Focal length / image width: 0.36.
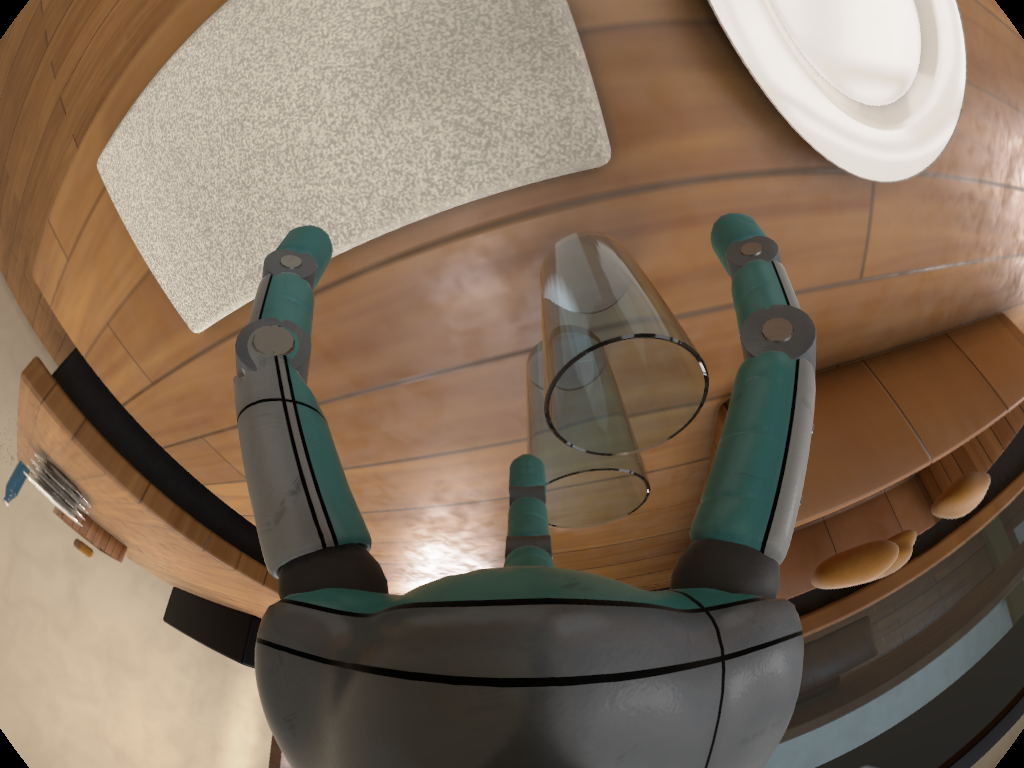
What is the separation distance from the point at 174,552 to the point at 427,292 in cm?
118.8

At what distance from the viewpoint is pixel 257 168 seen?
0.161m

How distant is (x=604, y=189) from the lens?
19.6 cm

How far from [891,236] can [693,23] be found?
0.245 meters

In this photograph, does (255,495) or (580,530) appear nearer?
(255,495)

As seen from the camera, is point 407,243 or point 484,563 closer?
point 407,243

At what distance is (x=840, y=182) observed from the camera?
165 mm

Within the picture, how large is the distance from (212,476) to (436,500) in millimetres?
386

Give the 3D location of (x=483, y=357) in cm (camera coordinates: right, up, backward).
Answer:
(-2.2, 2.0, -28.4)

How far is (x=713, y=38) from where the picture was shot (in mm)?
122

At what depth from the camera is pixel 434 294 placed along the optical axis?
24.7cm

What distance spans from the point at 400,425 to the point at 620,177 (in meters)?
0.278

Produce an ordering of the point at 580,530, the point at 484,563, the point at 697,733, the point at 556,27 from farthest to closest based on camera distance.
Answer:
the point at 484,563 > the point at 580,530 > the point at 556,27 > the point at 697,733

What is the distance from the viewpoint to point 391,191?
0.181 m

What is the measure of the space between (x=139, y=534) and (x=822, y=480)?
1.545 meters

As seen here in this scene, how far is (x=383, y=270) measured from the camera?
234mm

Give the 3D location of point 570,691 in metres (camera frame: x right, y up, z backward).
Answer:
(0.004, -0.022, -0.020)

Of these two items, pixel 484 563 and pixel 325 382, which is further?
pixel 484 563

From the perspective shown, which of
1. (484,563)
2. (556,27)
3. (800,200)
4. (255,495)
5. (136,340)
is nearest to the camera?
(255,495)

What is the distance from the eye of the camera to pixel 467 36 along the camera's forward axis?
124 mm

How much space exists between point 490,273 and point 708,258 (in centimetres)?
15.0

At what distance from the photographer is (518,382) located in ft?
0.987

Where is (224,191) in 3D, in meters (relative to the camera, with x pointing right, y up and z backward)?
(-0.186, 0.125, -0.167)
